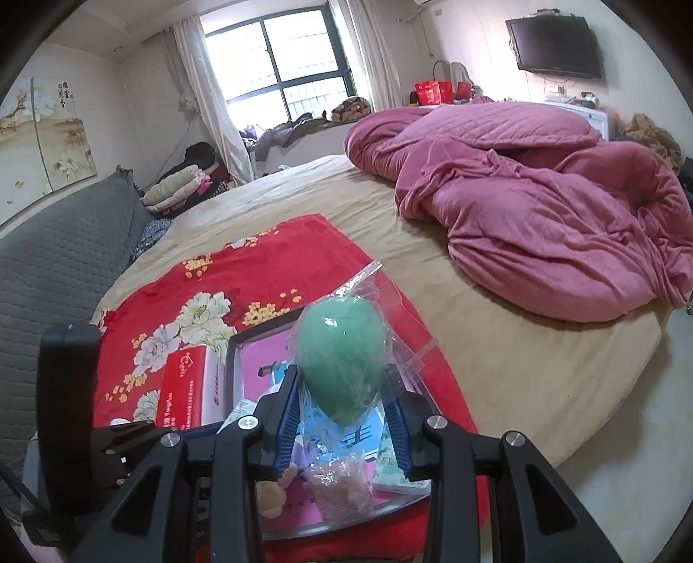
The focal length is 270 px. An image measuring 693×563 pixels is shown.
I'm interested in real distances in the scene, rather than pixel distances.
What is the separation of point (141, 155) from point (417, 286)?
9.352 feet

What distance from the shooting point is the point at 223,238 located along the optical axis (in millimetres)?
862

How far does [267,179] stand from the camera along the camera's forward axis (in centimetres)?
150.0

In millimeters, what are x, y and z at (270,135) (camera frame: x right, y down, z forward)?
(-799, -1809, 2391)

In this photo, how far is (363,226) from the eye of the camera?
0.66 m

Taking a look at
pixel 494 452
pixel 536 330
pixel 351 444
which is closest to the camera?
pixel 494 452

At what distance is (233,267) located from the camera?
0.63 meters

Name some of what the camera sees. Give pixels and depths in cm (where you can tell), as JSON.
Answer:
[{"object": "clear plastic bag", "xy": [390, 312]}, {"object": "tan bed", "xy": [498, 347], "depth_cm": 29.6}, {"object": "green egg-shaped sponge", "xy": [342, 364], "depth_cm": 9.9}]

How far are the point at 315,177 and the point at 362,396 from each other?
1.32 meters

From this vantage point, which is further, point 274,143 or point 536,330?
point 274,143

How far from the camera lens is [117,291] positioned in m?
0.82

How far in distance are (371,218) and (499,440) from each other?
26.67 inches

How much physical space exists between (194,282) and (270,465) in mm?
689

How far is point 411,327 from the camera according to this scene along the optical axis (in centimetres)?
33.8

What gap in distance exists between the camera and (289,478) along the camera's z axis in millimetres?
208

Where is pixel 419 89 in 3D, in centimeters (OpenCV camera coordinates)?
(81.2, -227.7, 207.1)

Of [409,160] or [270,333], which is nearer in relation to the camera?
[270,333]

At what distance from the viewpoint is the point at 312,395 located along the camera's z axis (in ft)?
0.36
